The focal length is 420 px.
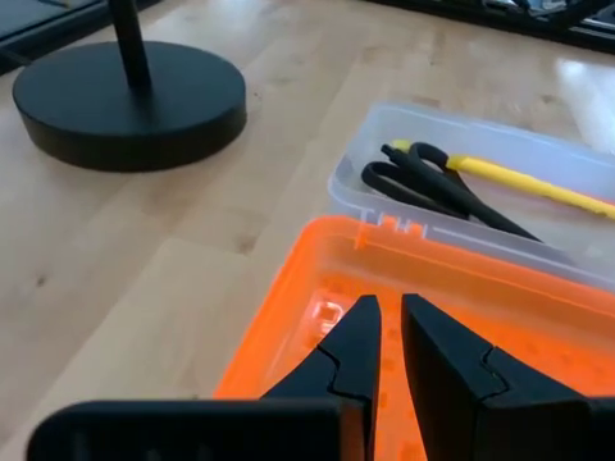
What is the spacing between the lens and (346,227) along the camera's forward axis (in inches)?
8.46

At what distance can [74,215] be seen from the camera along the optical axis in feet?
0.832

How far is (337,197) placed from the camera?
224 millimetres

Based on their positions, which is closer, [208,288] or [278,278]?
[278,278]

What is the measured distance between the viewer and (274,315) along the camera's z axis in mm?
187

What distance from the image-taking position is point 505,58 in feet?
1.634

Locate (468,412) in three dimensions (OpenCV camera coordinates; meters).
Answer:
(0.024, 0.028, 0.060)

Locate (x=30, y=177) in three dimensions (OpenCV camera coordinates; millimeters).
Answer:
(-172, -33, 276)

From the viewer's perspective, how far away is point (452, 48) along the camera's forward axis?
50.6 cm

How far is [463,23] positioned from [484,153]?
1.241ft

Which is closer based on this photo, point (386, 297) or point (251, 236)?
point (386, 297)

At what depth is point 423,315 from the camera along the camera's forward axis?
0.290 ft

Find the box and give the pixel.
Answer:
(500, 348)

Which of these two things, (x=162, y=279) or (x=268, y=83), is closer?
(x=162, y=279)

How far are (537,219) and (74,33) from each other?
44.1cm

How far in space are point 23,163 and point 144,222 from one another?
3.90 inches

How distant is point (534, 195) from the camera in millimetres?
290

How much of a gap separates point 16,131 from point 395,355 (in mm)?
298
